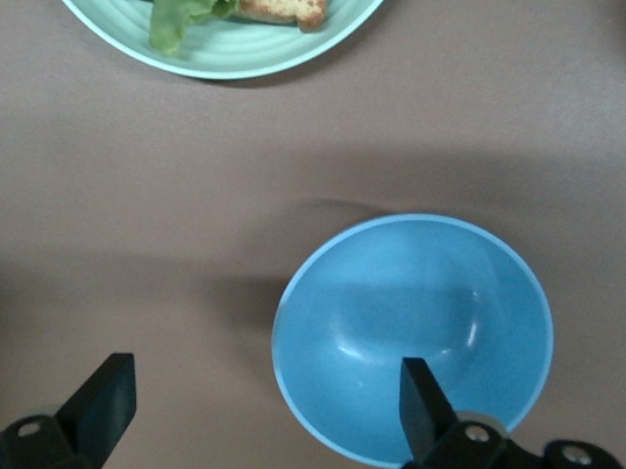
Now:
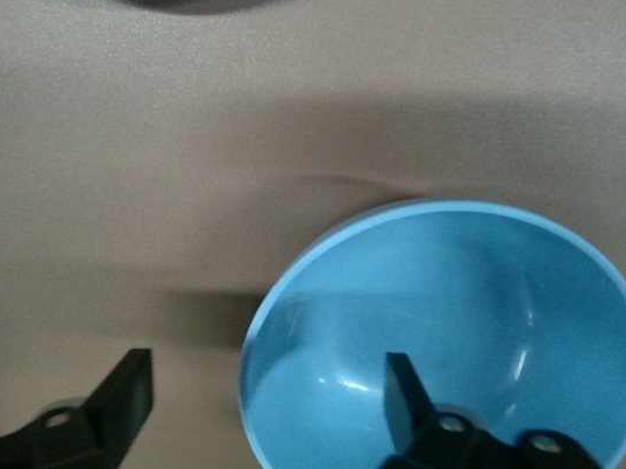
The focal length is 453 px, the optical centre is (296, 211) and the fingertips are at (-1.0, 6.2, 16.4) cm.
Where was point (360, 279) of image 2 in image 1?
[356, 273]
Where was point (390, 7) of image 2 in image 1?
[377, 85]
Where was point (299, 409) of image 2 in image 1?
[312, 366]
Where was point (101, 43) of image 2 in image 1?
[177, 106]
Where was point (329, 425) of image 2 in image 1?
[334, 380]
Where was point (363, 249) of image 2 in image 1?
[359, 251]
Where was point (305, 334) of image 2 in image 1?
[317, 313]
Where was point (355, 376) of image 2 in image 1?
[353, 345]
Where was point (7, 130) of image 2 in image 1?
[105, 165]
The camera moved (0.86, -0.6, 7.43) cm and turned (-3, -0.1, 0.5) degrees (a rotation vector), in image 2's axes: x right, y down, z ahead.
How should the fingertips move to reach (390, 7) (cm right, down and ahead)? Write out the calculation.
Same point in image 1: (377, 85)
Lens distortion: small
Without the rotation = (377, 85) rotated by (3, 0.1, -0.5) degrees = (378, 58)
Shift in y = 58 - 7 = 51 px
Pixels from centre = 58 - 211 = -153 px
Depth = (focal length * move down - pixels from centre * move ahead) / shift = (453 * (-0.6) - (-153) * 7.43) / 51 = (-271.8 - (-1136.79)) / 51 = 864.99 / 51 = 17.0 cm
Right of the camera = (x - centre x) * depth / focal length = (390 - 296) * 17.0 / 453 = 3.5 cm
Down from the camera = (y - centre y) * depth / focal length = (7 - 211) * 17.0 / 453 = -7.7 cm
Offset = (right, down, depth) - fingertips = (3.5, -7.7, 17.0) - (-1.0, 6.2, 16.4) = (4.5, -13.9, 0.6) cm
Between the fingers? no
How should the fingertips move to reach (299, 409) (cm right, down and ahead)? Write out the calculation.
Same point in image 1: (312, 366)
Lens distortion: small
Without the rotation = (312, 366) rotated by (3, 0.1, -0.5) degrees = (314, 340)
Shift in y = 340 - 409 = -69 px
Pixels from centre = 340 - 211 = 129 px
Depth = (focal length * move down - pixels from centre * move ahead) / shift = (453 * (-0.6) - 129 * 7.43) / (-69) = (-271.8 - 958.47) / (-69) = -1230.27 / (-69) = 17.8 cm
Right of the camera = (x - centre x) * depth / focal length = (299 - 296) * 17.8 / 453 = 0.1 cm
Down from the camera = (y - centre y) * depth / focal length = (409 - 211) * 17.8 / 453 = 7.8 cm
Offset = (right, down, depth) - fingertips = (0.1, 7.8, 17.8) - (-1.0, 6.2, 16.4) = (1.1, 1.6, 1.4) cm
Between the fingers? maybe
